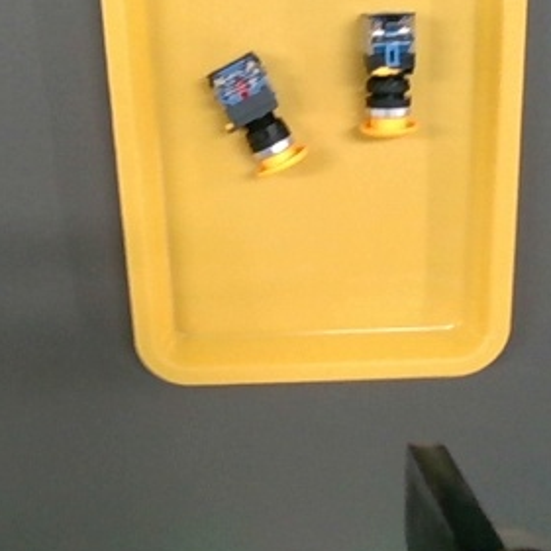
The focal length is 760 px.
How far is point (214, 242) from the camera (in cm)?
54.8
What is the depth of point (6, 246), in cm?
55.7
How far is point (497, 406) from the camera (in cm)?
57.8
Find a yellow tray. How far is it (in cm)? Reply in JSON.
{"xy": [359, 261], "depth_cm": 54.9}
